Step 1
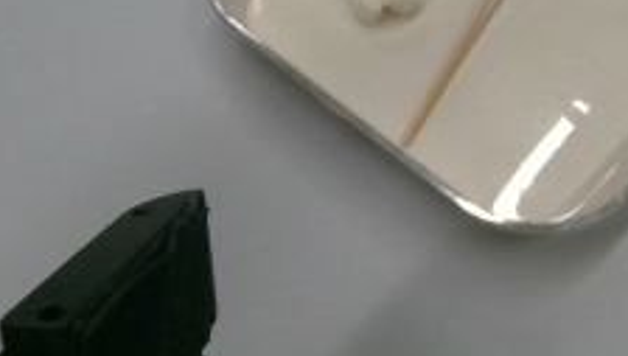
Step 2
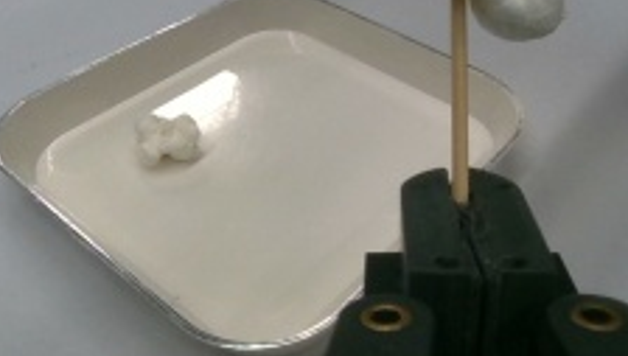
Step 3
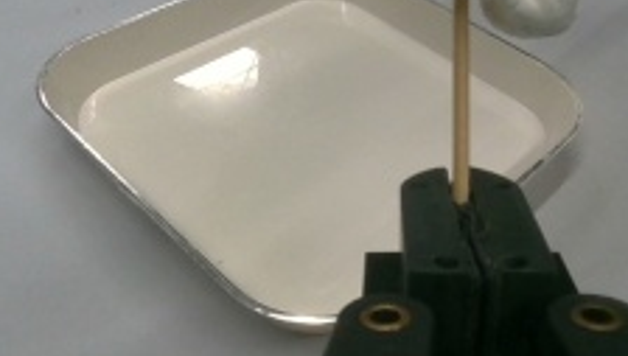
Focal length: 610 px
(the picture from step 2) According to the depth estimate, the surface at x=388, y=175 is 8.9 inches from the camera.
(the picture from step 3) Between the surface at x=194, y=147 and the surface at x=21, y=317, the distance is 3.0 inches.
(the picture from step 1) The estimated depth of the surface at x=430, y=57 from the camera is 7.6 inches.
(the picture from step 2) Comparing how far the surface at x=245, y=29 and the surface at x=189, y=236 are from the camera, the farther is the surface at x=245, y=29.
